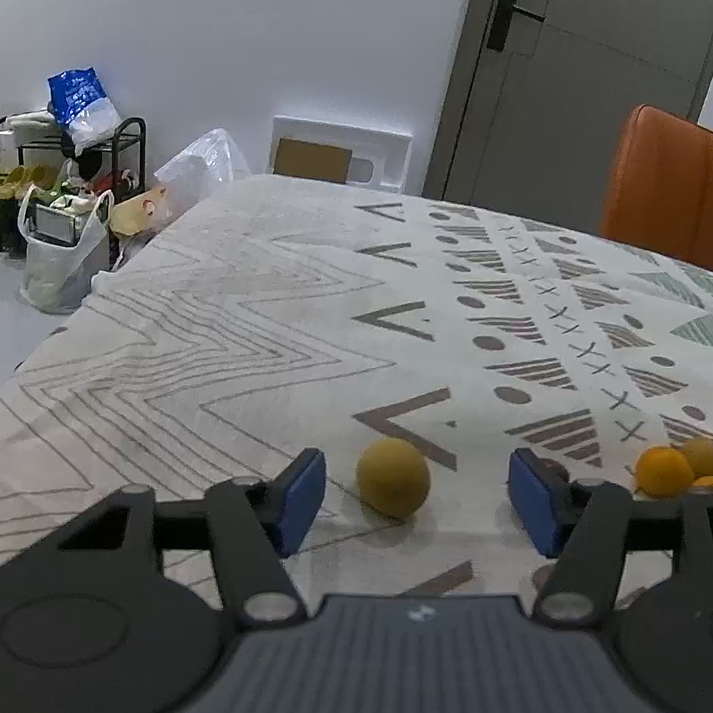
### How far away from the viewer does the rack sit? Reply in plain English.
The rack sits about 52.9 inches away.

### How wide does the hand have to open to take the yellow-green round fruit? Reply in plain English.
Just about 1.1 inches.

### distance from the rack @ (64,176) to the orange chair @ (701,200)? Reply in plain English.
Looks like 71.5 inches.

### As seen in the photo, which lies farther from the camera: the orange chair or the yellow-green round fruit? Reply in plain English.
That's the orange chair.

